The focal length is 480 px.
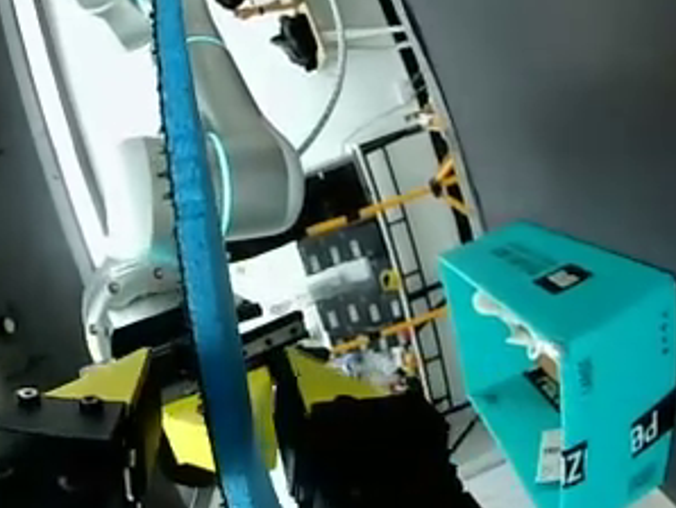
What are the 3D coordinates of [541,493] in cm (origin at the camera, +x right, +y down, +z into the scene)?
(28.5, 32.1, 54.2)

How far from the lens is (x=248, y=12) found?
8.081ft

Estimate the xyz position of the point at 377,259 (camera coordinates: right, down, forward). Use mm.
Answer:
(249, 39, 2997)

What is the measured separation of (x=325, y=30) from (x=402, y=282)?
61.60 inches

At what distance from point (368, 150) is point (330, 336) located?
4.027 feet

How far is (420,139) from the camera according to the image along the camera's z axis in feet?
10.60

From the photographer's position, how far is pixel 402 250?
11.251 ft

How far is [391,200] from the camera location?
8.218ft

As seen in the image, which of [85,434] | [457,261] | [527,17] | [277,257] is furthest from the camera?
[277,257]

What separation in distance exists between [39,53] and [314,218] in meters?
2.15

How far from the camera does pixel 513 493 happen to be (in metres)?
2.82

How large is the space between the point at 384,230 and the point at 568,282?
231.3 centimetres

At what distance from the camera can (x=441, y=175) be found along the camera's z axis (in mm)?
2474

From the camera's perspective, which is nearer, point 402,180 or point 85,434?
point 85,434

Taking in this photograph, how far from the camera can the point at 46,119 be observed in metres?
2.60

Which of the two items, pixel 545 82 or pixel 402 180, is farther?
pixel 402 180

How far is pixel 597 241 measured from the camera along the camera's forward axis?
0.54 meters
